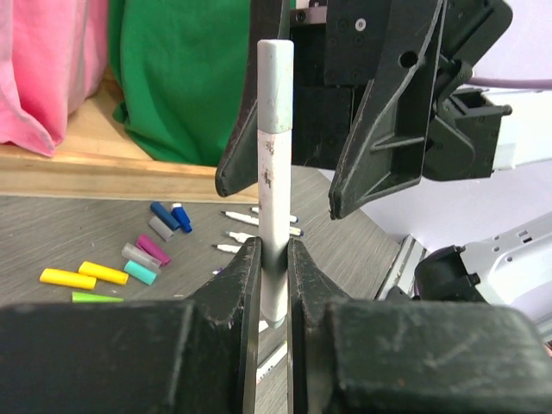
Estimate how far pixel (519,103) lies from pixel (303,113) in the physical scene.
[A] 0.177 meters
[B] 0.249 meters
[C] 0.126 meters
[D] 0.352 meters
A
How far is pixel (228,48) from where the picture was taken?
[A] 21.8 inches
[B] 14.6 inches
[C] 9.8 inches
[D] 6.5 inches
B
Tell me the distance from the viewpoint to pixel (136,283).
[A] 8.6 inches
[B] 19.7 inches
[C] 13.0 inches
C
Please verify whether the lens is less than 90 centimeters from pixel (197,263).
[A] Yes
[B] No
A
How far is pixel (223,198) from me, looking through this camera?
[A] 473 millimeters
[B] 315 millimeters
A
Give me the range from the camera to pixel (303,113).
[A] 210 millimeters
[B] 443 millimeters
A
